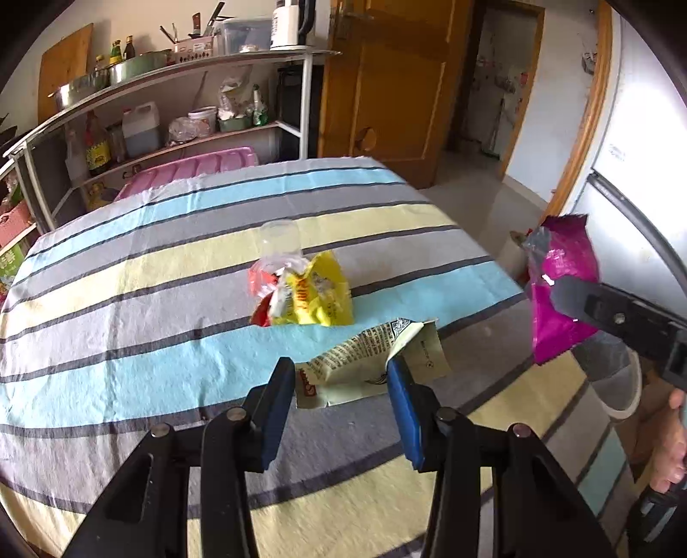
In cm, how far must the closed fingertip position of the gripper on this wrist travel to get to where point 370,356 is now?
2.0

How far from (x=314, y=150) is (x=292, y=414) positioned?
114.2cm

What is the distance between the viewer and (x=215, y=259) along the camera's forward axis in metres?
0.192

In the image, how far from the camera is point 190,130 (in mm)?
779

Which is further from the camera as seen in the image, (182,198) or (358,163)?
(358,163)

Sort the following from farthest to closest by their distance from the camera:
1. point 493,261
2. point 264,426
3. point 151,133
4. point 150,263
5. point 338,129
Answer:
point 338,129 > point 151,133 > point 493,261 > point 150,263 > point 264,426

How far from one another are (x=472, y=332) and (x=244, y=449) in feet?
0.522

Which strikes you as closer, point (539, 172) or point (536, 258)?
point (536, 258)

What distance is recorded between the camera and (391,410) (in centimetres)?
12.9

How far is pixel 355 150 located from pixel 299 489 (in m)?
1.250

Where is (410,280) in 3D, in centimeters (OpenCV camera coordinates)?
(5.3, -1.1, 19.5)

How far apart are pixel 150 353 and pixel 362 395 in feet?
0.431

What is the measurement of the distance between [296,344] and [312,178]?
225 millimetres

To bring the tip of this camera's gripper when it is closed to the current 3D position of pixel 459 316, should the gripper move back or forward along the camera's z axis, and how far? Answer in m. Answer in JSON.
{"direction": "forward", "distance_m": 0.045}

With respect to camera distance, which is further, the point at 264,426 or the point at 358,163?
the point at 358,163

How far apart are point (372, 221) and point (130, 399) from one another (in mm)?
243

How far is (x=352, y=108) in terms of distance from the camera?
3.013 ft

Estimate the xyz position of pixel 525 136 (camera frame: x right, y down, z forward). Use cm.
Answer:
(162.1, -139.0, 156.4)

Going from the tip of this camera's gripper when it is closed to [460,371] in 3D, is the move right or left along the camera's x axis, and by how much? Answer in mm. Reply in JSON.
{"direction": "right", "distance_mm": 75}

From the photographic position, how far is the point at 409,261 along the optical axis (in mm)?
210

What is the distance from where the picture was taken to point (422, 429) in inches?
2.85

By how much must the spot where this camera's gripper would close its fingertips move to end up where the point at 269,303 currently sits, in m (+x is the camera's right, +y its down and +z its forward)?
(-0.040, -0.030, 0.016)

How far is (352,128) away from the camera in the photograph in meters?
0.995

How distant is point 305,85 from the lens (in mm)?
677

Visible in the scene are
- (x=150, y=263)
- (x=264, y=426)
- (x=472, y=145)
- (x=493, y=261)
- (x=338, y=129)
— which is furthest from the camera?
(x=472, y=145)

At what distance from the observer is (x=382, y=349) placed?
0.392 feet

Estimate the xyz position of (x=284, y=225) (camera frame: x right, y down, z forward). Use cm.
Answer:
(-3.4, -4.3, 15.7)
